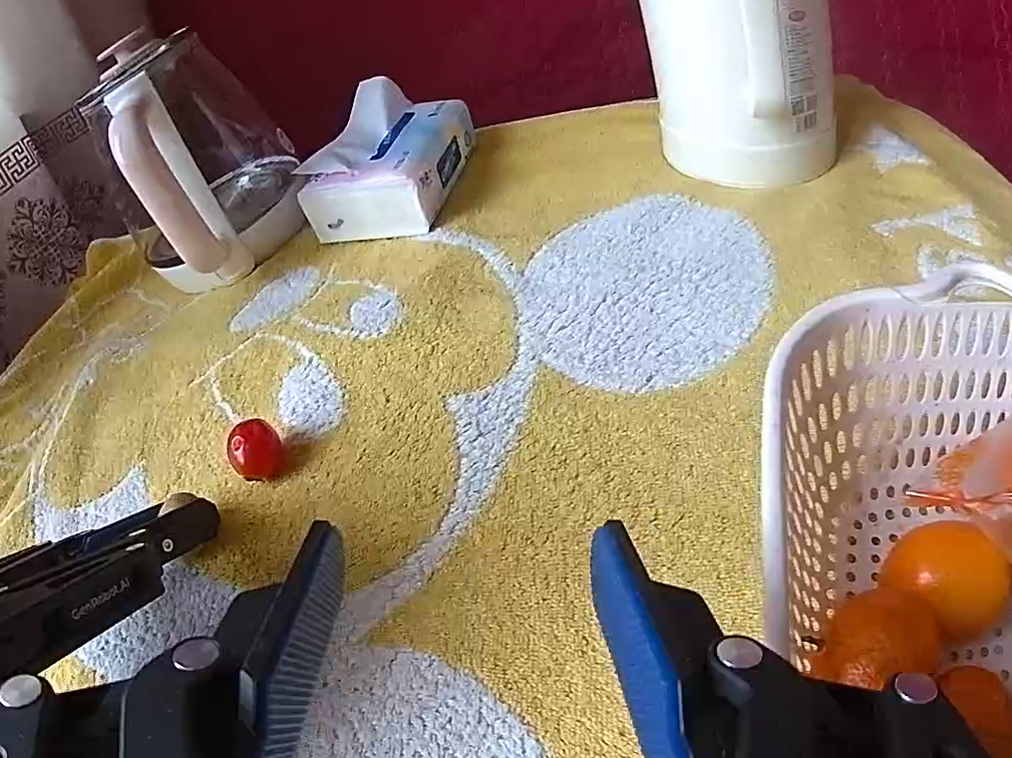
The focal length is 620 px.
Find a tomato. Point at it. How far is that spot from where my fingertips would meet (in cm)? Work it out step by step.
Where the fingertips would meet: pixel (466, 553), depth: about 12.9 cm
Tomato: pixel (255, 450), depth: about 27.4 cm
Forward = object depth - fingertip depth = 27.4 - 12.9 = 14.5 cm
Right of the fingertips: about -9.7 cm
Down from the fingertips: about -0.5 cm
Total distance = sqrt(forward^2 + right^2 + down^2) = sqrt(14.5^2 + (-9.7)^2 + (-0.5)^2) = 17.5 cm
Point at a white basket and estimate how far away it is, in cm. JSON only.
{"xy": [799, 428], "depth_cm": 16.2}
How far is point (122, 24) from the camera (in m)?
0.818
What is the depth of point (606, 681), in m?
0.174
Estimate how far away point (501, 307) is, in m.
0.316
